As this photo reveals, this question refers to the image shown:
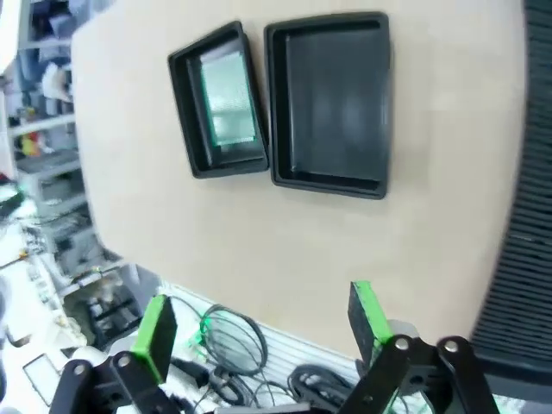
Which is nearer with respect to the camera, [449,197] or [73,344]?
[449,197]

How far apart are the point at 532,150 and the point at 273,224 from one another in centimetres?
33.1

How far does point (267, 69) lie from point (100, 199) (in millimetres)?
597

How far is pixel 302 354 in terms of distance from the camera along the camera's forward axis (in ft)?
2.325

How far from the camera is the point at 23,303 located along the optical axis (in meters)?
1.692

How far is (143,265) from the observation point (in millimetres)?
688

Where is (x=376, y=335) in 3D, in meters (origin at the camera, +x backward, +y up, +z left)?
(-0.101, -0.043, -0.035)

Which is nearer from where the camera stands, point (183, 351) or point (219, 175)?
point (219, 175)

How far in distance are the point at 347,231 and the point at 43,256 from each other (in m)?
2.540

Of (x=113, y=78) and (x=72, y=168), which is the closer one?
(x=113, y=78)

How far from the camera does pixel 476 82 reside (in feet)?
0.786

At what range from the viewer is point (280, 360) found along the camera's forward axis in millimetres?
758

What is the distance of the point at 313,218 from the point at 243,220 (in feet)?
0.381

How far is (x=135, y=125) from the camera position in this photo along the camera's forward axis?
53.5 centimetres

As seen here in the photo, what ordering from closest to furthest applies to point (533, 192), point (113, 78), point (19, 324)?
1. point (533, 192)
2. point (113, 78)
3. point (19, 324)

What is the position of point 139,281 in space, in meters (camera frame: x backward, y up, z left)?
(-2.603, -0.604, 1.238)

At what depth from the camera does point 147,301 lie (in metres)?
2.644

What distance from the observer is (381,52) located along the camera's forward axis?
0.834ft

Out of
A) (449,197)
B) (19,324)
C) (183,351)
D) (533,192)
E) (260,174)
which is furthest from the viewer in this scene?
(19,324)

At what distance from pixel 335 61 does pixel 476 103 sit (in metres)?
0.154

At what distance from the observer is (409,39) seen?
260 millimetres

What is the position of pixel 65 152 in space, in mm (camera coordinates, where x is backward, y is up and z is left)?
(-2421, 580, 1971)

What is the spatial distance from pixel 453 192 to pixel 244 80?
0.284 meters
